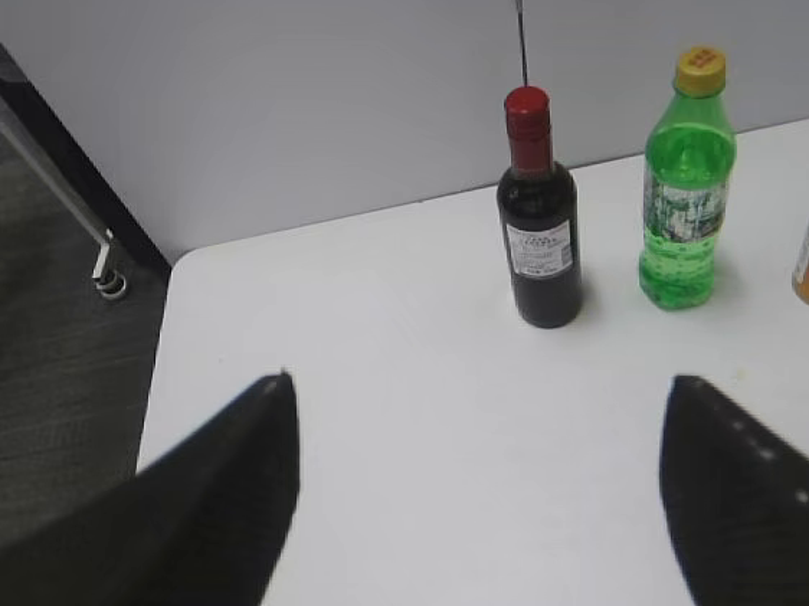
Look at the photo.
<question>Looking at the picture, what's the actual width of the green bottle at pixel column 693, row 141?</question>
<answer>Around 5.4 cm.</answer>
